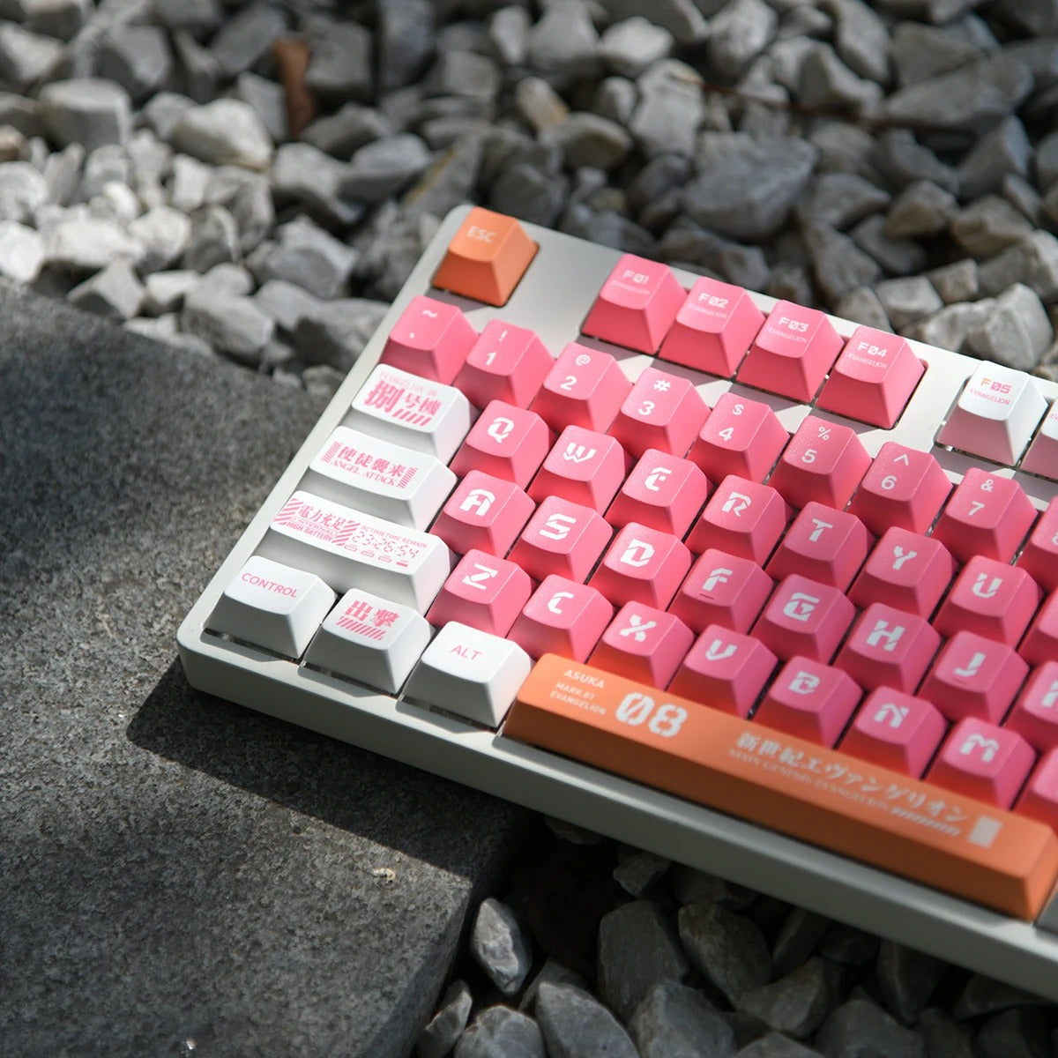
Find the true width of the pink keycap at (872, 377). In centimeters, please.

roughly 1.9 centimeters

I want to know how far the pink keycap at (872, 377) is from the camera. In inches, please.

roughly 19.7 inches

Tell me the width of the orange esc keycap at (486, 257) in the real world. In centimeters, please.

roughly 1.9 centimeters

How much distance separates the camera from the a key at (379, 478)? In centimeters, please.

roughly 49.9 centimeters

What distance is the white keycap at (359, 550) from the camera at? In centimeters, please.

roughly 48.9 centimeters

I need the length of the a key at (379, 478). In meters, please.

roughly 0.030 meters

